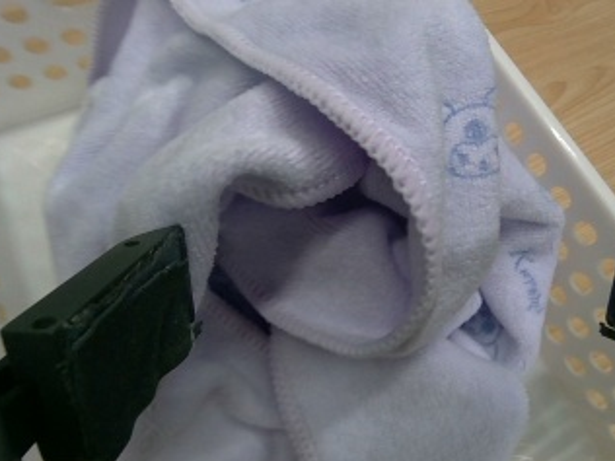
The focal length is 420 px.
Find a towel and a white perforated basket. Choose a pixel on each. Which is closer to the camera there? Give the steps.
Towel: pixel (289, 131), depth: about 9.3 cm
White perforated basket: pixel (612, 417), depth: about 17.1 cm
Comparison: 9.3 < 17.1
Answer: towel
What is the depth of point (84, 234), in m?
0.123
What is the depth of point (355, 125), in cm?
8.4
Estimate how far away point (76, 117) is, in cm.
21.1
